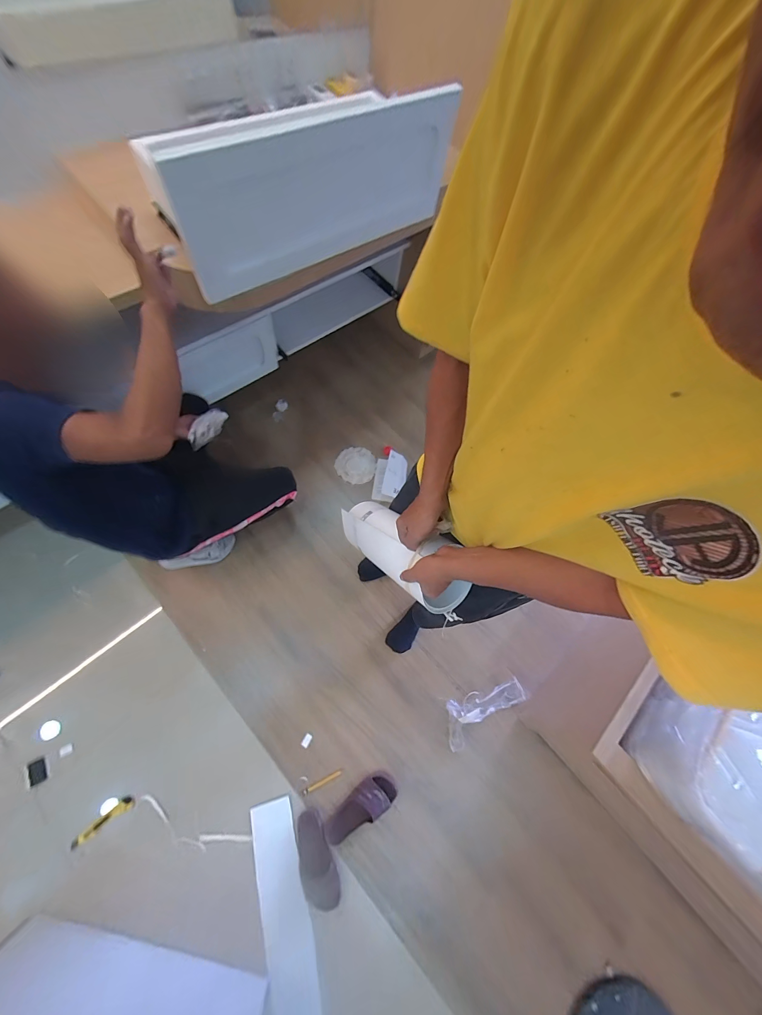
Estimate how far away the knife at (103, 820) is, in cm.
91.8
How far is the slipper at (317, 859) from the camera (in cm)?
94.7
